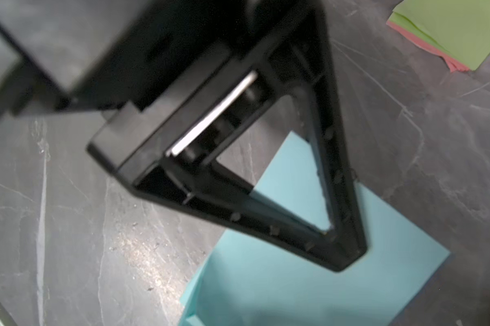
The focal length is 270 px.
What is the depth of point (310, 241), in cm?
9.9
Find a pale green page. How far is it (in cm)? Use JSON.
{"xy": [460, 11], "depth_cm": 21.6}
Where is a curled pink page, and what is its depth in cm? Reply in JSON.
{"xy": [454, 64], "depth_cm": 21.1}
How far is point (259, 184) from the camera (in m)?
0.099
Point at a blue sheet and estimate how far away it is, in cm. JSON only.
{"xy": [259, 293], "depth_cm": 10.6}
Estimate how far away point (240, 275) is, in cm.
10.5
